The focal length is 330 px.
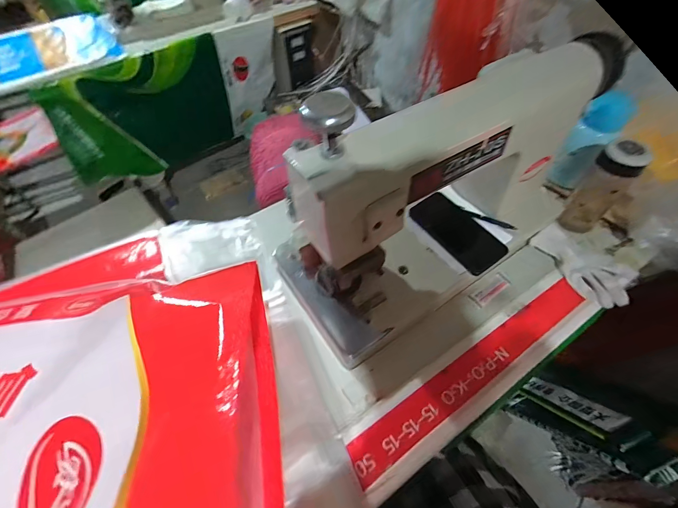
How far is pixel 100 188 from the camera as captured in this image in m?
1.638

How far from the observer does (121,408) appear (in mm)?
366

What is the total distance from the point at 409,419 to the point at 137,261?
56.6cm

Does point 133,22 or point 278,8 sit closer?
point 133,22

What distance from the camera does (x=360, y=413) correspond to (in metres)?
0.465

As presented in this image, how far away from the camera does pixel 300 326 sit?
1.802ft

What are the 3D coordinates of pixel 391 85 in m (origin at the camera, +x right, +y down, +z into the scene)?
(0.250, -0.802, 1.562)

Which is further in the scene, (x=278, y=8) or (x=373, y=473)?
(x=278, y=8)

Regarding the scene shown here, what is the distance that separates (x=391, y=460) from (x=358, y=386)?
100mm

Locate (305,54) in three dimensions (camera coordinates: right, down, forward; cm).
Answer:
(-16.6, -98.6, 162.3)

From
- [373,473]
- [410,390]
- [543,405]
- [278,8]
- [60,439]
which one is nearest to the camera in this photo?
[60,439]

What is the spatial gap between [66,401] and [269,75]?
1.659 metres

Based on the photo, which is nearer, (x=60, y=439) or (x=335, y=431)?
(x=60, y=439)

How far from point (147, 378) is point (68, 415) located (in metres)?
0.087

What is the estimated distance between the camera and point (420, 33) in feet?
4.243

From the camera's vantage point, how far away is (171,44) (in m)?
1.283

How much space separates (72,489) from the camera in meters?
0.331

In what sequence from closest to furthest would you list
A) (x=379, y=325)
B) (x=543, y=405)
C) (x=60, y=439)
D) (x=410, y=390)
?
(x=60, y=439), (x=410, y=390), (x=379, y=325), (x=543, y=405)

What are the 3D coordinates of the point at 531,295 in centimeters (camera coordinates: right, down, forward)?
(32.3, 7.0, 55.1)

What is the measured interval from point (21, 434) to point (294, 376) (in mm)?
310

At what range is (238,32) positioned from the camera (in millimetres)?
1410

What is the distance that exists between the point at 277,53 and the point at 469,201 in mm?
1396

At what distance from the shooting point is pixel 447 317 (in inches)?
22.85
